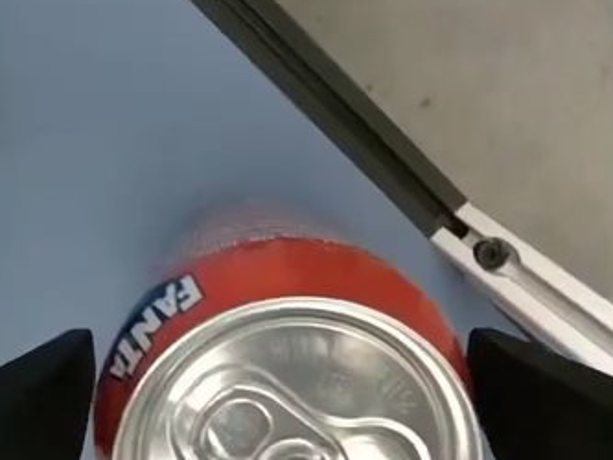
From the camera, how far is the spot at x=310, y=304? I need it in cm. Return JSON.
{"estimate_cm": 8.6}

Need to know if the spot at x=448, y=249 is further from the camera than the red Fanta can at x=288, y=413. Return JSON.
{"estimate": true}

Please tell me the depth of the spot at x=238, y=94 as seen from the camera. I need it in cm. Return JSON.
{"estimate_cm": 19.6}

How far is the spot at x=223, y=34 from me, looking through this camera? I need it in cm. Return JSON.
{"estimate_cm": 19.3}

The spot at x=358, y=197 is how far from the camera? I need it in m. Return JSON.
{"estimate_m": 0.206}

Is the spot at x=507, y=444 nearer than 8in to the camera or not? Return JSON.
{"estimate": true}

